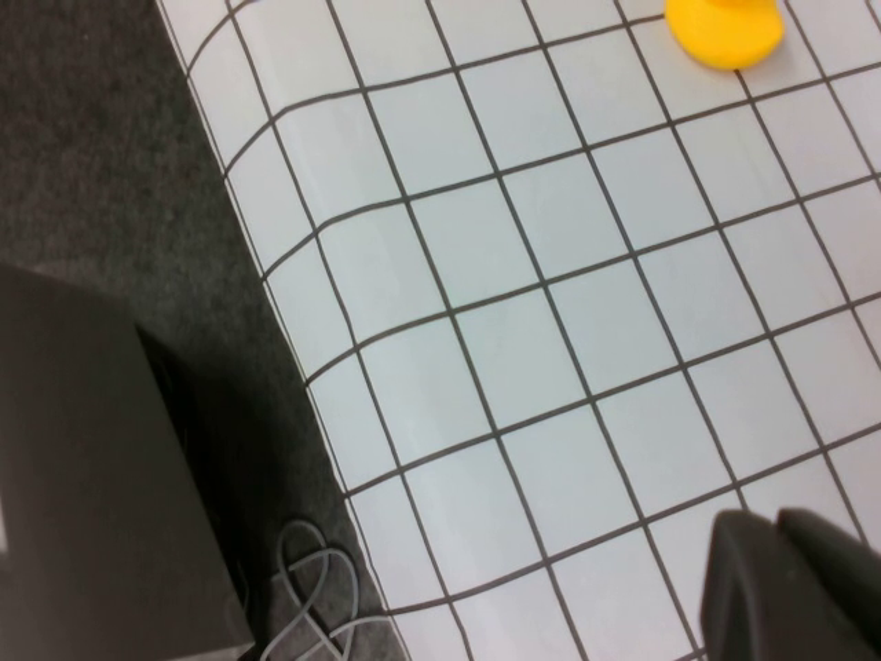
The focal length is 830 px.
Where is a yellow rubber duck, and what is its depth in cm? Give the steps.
Pixel: (723, 33)
Edges: (675, 35), (782, 35)
Span in pixels = 782 - 675 = 107 px
Real span: about 4.5 cm
Depth = focal length * real span / span in pixels = 830 * 4.5 / 107 = 34.9 cm
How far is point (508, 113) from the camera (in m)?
0.348
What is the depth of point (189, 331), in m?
0.819
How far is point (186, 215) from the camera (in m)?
0.847
